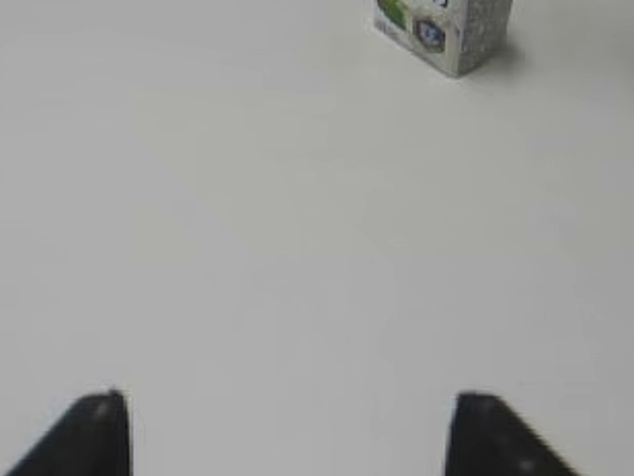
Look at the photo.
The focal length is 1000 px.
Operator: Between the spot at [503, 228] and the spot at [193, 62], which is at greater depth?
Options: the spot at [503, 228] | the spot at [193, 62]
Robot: the spot at [193, 62]
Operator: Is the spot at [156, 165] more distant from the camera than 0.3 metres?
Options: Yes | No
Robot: Yes
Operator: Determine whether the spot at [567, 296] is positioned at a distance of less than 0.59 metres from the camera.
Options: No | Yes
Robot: Yes
